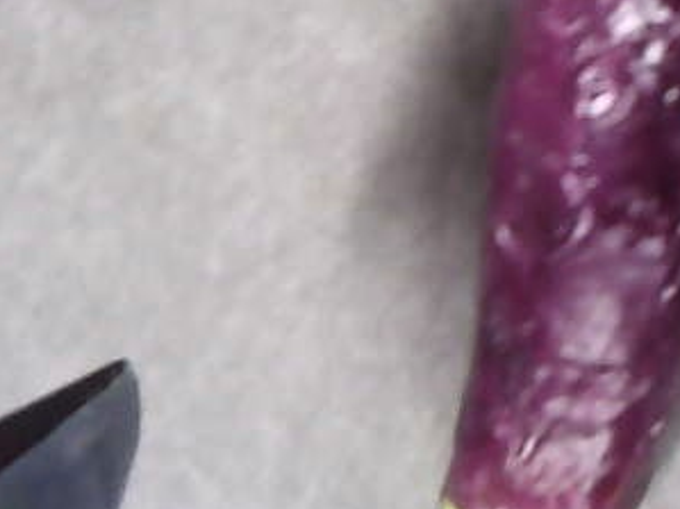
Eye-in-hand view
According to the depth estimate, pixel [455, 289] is 6 in from the camera.
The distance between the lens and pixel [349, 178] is 6 in.
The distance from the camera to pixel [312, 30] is 6 in.
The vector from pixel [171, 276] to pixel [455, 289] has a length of 2 in.
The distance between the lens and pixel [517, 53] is 5 in.
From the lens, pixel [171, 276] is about 7 in away.
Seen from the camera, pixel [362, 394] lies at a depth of 7 in.
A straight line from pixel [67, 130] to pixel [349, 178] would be 2 in long.
